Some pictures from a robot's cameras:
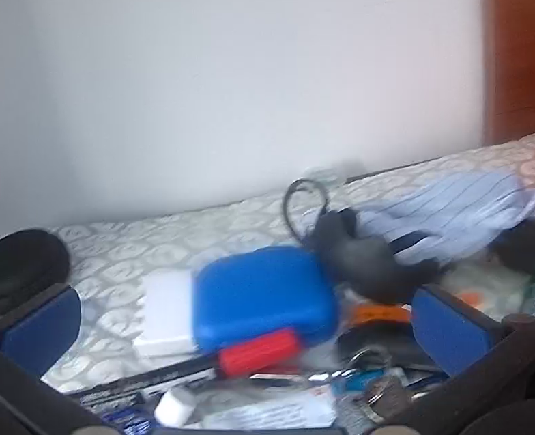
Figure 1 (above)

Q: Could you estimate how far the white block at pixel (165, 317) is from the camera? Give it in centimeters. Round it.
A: 23 centimeters
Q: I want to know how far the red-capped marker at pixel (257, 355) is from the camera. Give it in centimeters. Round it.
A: 20 centimeters
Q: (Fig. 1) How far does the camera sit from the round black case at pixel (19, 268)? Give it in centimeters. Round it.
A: 26 centimeters
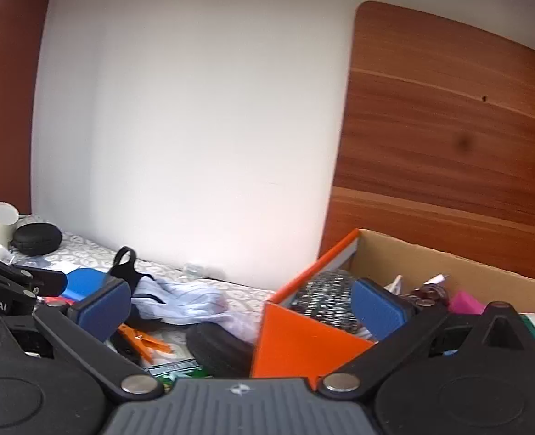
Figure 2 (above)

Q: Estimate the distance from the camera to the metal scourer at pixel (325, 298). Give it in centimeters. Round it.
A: 23 centimeters
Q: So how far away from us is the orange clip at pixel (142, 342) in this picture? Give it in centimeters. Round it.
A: 27 centimeters
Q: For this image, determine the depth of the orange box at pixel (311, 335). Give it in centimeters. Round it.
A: 19 centimeters
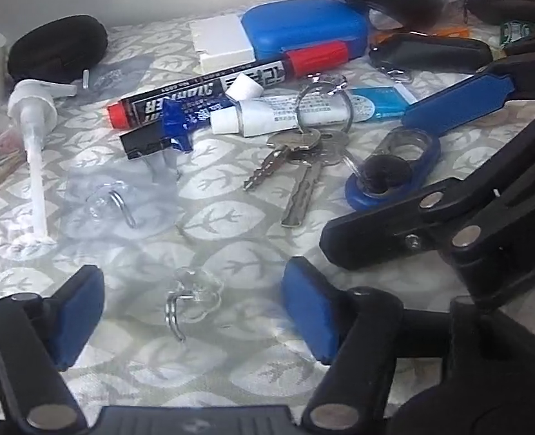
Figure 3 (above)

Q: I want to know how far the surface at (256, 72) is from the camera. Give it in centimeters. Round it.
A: 22 centimeters
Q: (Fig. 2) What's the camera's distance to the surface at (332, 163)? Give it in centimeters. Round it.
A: 40 centimeters
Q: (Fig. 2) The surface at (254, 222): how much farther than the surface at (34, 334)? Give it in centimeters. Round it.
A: 37 centimeters
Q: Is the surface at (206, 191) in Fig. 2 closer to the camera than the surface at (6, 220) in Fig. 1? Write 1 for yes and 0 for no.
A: 0
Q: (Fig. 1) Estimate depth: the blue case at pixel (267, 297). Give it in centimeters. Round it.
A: 22 centimeters
